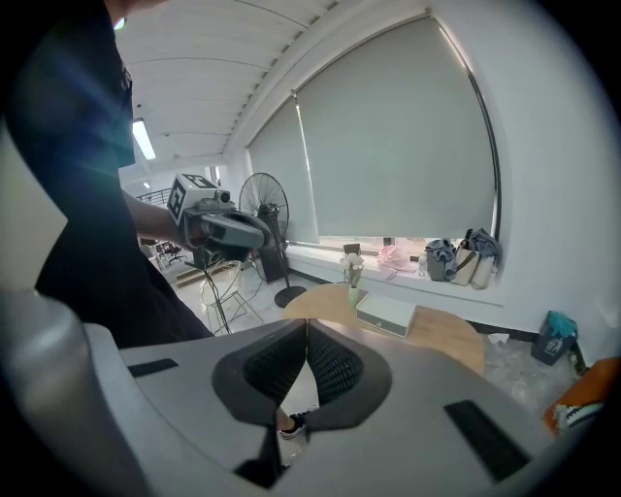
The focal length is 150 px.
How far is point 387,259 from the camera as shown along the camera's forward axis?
4.004 ft

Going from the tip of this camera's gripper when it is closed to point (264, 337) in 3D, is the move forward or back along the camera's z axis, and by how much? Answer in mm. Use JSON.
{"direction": "back", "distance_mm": 30}

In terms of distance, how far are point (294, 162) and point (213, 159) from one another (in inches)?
103.78

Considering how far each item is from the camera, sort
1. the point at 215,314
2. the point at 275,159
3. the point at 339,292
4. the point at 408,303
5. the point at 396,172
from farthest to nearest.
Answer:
the point at 275,159 > the point at 215,314 > the point at 396,172 > the point at 339,292 > the point at 408,303

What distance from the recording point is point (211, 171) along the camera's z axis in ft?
13.617

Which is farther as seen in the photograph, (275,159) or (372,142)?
(275,159)

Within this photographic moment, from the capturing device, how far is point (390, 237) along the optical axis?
1.271 meters

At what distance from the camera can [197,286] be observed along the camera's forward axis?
237.9cm

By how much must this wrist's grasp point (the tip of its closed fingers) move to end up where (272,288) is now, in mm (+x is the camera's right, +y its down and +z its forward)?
(-558, 570, 1938)

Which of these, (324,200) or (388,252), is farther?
(324,200)

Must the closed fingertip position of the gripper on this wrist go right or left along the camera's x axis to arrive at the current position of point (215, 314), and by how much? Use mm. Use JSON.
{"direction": "left", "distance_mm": 1174}

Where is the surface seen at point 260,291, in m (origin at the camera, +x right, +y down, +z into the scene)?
(-0.736, 0.667, 2.020)

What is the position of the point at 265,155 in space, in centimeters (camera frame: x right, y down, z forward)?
(-79.2, -156.6, 224.6)

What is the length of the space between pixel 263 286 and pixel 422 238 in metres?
2.115

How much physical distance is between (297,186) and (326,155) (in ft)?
2.010

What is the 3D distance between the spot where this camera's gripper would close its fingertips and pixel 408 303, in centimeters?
69.7

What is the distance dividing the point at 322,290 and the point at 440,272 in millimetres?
849

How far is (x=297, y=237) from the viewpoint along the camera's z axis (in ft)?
7.516

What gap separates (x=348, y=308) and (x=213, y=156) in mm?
4217

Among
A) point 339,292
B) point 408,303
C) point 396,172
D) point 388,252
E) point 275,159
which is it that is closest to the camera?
point 408,303

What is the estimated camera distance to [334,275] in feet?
5.411

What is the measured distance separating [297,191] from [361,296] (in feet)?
5.354

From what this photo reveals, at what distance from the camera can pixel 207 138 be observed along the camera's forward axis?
7.117 ft

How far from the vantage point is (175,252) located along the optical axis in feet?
11.679

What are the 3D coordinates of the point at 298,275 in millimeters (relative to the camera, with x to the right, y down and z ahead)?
(-200, 461, 2277)

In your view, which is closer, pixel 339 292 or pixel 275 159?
pixel 339 292

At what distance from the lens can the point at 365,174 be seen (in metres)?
1.234
